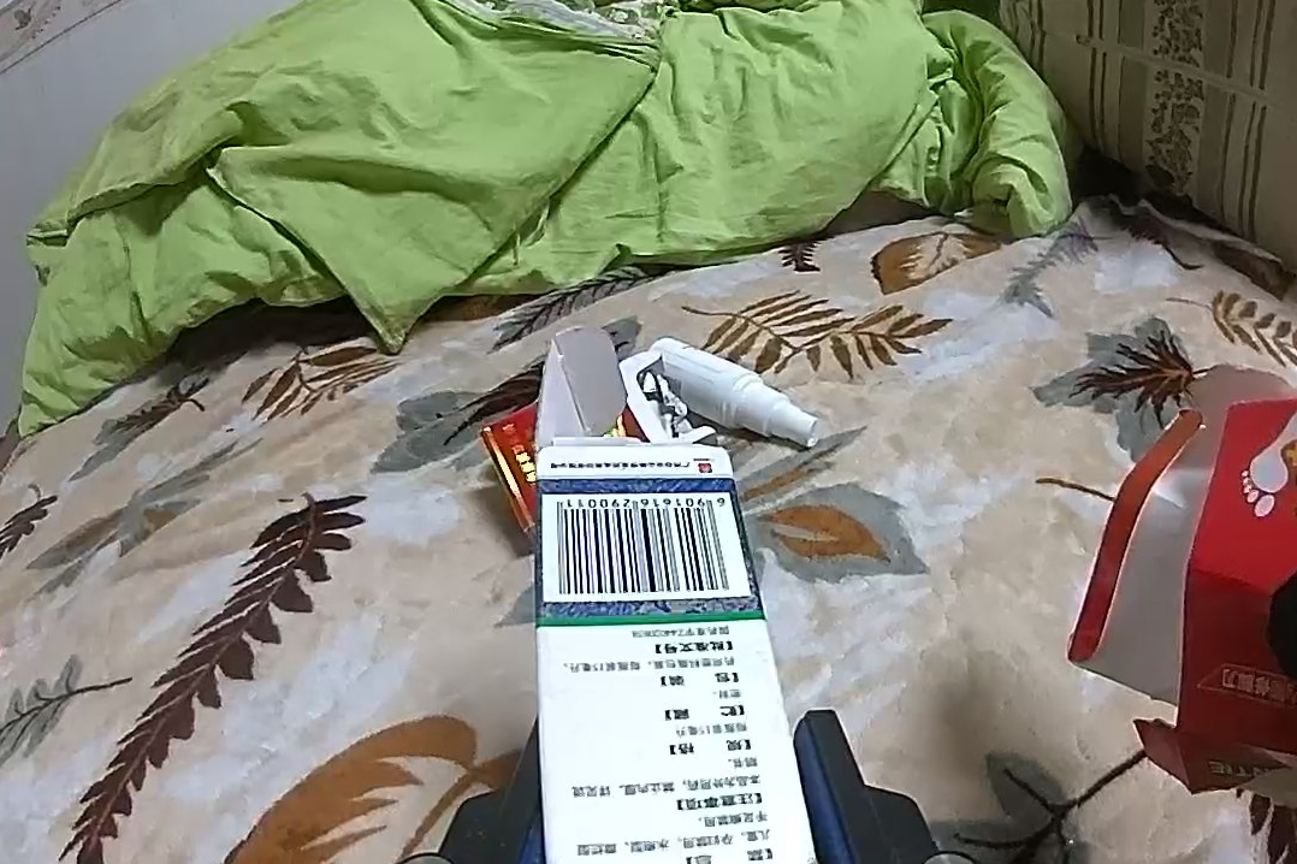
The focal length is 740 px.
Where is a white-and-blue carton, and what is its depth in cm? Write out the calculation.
Position in the image: (650, 655)
Edges: (537, 663), (770, 644)
Size in pixels = sqrt((770 - 537)**2 + (663 - 644)**2) = 234 px
Real size ~ 3.3 cm
Depth = focal length * real size / size in pixels = 740 * 3.3 / 234 = 10.4 cm
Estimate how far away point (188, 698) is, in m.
0.242
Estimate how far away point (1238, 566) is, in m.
0.101
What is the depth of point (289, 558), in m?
0.309
